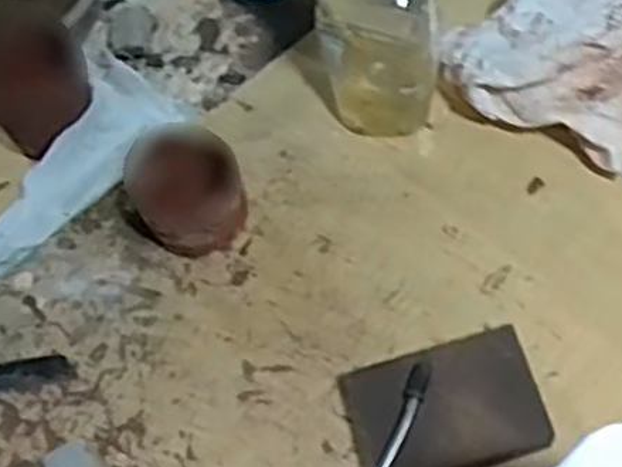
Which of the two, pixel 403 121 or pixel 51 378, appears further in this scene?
pixel 403 121

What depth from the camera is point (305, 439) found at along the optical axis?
557 millimetres

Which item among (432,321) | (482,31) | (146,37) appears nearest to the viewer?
(432,321)

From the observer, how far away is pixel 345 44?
0.607 meters

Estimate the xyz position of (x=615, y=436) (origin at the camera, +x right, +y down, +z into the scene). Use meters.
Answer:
(0.112, 0.075, 0.347)

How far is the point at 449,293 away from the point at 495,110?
129 millimetres

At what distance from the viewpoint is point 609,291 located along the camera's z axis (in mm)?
585

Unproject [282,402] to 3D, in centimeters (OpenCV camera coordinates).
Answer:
(-1.6, 9.8, 57.0)

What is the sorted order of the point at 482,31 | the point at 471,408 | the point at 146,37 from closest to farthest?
the point at 471,408
the point at 482,31
the point at 146,37

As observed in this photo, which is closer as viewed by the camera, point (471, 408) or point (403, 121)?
point (471, 408)

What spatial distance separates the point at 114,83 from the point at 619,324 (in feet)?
1.254

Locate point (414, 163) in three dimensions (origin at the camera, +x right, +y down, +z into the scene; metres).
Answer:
(0.069, -0.046, 0.644)

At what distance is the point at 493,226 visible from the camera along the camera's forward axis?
0.611m

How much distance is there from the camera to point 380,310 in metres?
0.590

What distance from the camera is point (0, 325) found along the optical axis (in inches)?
24.17

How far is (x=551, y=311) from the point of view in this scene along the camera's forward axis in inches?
22.85

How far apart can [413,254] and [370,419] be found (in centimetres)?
11.2

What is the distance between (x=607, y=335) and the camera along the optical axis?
1.872ft

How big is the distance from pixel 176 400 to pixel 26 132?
21.2cm

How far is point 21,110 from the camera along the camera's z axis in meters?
0.659

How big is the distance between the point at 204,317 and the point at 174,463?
9.0 centimetres
